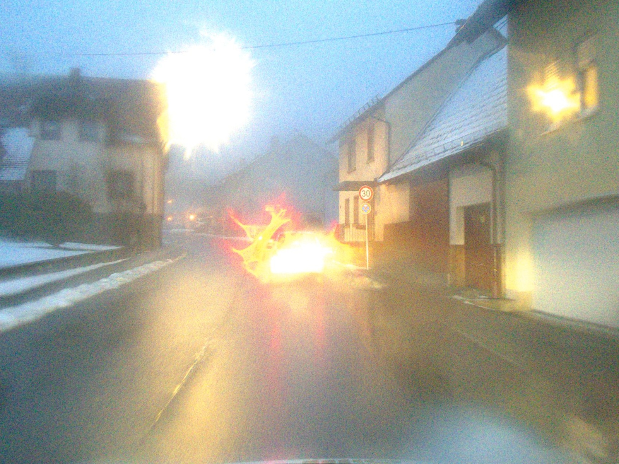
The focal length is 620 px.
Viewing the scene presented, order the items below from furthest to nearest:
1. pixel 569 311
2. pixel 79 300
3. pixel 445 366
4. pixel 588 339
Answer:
pixel 79 300, pixel 569 311, pixel 588 339, pixel 445 366

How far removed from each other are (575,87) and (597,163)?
62.8 inches

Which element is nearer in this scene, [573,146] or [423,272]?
[573,146]

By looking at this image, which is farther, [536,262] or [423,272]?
[423,272]

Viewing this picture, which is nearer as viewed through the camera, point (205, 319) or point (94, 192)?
point (205, 319)

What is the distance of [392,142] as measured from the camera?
2468 centimetres

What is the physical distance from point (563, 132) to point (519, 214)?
2552 millimetres

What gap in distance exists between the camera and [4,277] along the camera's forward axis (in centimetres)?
1440

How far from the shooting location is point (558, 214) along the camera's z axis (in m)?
12.8

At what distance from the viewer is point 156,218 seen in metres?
34.2

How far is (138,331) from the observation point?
9367 mm

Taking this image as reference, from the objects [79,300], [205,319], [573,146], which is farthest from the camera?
[79,300]

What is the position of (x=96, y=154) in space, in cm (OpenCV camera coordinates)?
(-1140, -393, 3363)

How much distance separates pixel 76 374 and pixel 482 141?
11581 millimetres

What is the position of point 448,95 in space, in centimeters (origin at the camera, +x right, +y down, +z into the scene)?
(563, -527, 2513)

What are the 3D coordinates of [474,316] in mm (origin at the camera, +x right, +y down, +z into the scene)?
(2977, 1458, 11265)

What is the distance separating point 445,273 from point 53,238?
15763mm

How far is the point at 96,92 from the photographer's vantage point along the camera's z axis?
36.8m

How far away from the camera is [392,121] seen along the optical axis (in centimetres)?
2472

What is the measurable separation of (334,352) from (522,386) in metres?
2.44

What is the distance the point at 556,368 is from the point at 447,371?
4.21 feet

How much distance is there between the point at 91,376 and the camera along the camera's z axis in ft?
21.7

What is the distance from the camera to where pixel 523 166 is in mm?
13663
